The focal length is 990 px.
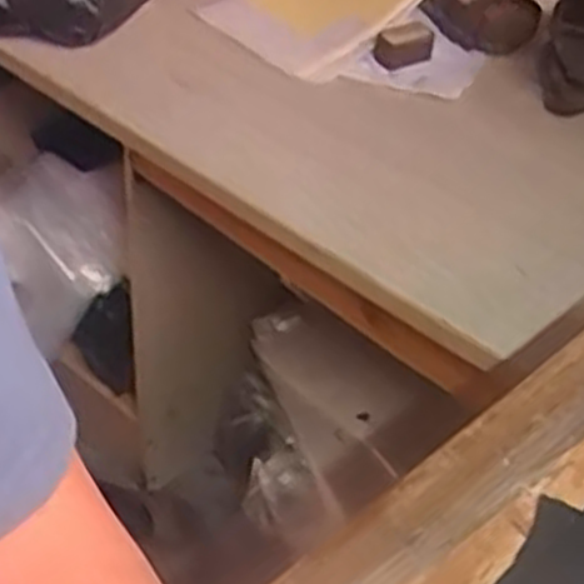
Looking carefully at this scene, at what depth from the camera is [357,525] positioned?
1.472 ft

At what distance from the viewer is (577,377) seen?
52.0cm

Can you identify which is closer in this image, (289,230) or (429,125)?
(289,230)

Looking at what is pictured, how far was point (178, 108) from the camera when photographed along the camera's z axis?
3.649 feet

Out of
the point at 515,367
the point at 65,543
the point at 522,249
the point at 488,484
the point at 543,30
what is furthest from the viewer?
the point at 543,30

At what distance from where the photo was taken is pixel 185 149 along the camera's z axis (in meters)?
1.053

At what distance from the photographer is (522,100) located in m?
1.179

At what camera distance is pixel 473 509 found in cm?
46.2

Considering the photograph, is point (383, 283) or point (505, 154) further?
point (505, 154)

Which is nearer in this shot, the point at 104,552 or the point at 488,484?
the point at 104,552

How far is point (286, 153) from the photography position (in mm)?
1068

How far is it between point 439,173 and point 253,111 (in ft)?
0.757

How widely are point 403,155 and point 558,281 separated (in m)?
0.250

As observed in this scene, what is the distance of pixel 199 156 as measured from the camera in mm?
1042

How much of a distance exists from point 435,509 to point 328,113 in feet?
2.438

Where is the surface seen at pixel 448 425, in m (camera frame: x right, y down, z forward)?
(0.199, 0.170, 1.248)

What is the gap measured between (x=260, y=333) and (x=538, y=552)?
3.434 ft

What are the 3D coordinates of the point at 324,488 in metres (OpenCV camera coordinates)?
(0.042, 0.254, 1.278)

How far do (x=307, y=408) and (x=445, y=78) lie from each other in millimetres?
500

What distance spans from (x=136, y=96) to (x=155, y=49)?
0.127 meters

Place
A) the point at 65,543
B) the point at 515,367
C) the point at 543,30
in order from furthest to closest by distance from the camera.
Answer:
the point at 543,30 → the point at 515,367 → the point at 65,543

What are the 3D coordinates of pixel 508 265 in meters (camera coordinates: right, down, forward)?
(0.206, -0.025, 0.939)

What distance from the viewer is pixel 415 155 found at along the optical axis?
107.7 cm
